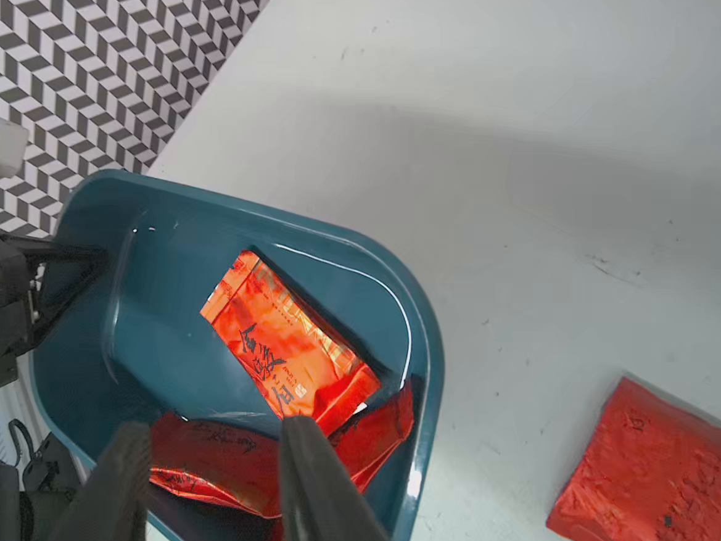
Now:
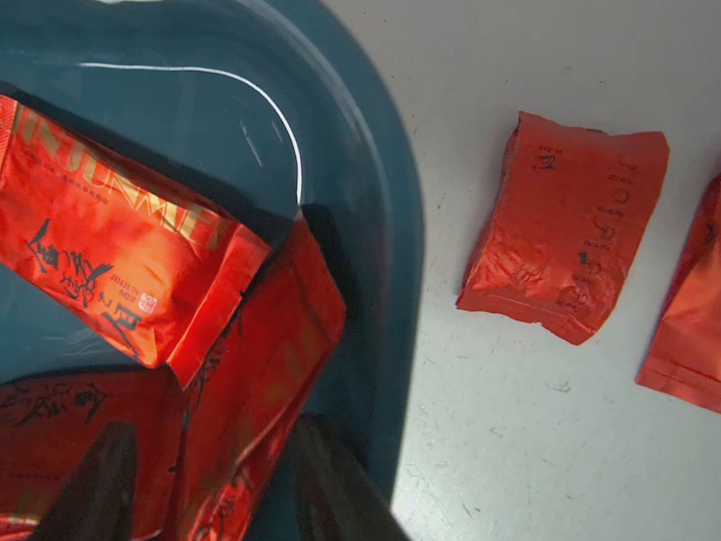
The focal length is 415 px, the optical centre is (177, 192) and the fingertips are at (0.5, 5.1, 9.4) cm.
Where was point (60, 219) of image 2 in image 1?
[263, 326]
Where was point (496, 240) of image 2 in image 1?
[584, 474]
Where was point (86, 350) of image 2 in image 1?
[251, 413]
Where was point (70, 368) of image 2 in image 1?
[236, 424]
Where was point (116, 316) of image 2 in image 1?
[279, 391]
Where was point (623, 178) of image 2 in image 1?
[710, 463]
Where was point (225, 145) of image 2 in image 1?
[364, 315]
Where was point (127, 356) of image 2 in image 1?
[278, 420]
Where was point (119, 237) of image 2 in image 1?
[294, 347]
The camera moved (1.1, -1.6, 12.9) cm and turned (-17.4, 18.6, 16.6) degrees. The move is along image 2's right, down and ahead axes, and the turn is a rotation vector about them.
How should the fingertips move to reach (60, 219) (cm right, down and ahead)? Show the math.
Match in image 1: (263, 326)
Lens distortion: small, but non-square pixels can throw off triangulation
Depth: about 13.9 cm
Right of the camera = (x - centre x) * depth / focal length = (60 - 177) * 13.9 / 415 = -3.9 cm
Down from the camera = (y - centre y) * depth / focal length = (219 - 192) * 13.9 / 415 = 0.9 cm
Offset = (right, down, depth) - fingertips = (-3.9, 0.9, 13.9) - (0.5, 5.1, 9.4) = (-4.4, -4.2, 4.5) cm
Would the fingertips close on that exact spot? no
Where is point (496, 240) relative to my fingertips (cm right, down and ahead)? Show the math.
Match in image 1: (584, 474)
Lens distortion: small
Corrected for the turn = (584, 474) rotated by (17.4, -18.6, -16.6) degrees = (383, 210)
Shift in x = 383 - 496 = -113 px
Pixels from centre = 383 - 177 = 206 px
Depth = (focal length * move right - pixels from centre * move ahead) / shift = (415 * 1.1 - 206 * 12.9) / (-113) = (456.5 - 2657.4) / (-113) = -2200.9 / (-113) = 19.5 cm
Right of the camera: about 15.0 cm
Down from the camera: about 2.1 cm
Offset = (right, down, depth) - fingertips = (15.0, 2.1, 19.5) - (0.5, 5.1, 9.4) = (14.5, -3.0, 10.1) cm
Would the fingertips close on that exact spot? no
